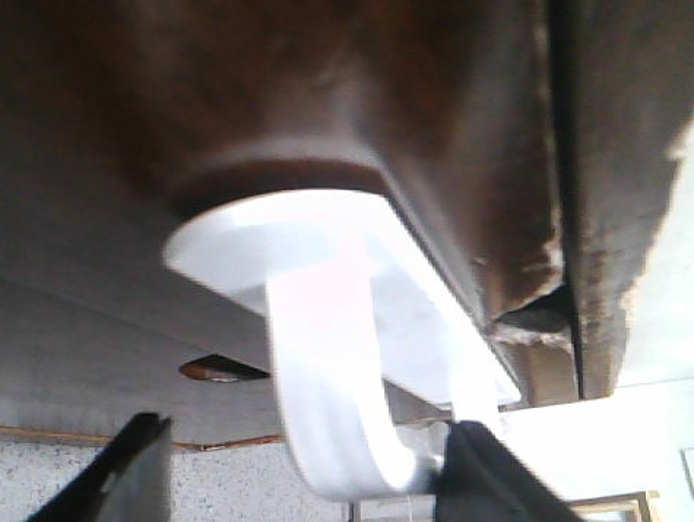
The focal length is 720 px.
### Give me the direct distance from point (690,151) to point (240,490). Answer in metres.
~0.384 metres

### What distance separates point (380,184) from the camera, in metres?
~0.090 metres

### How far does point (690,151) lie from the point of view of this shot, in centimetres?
~10.8 centimetres

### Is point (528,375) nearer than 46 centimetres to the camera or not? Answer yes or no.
yes

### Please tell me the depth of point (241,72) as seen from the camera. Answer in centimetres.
~6.6 centimetres

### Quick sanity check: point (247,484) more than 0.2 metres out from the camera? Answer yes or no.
yes

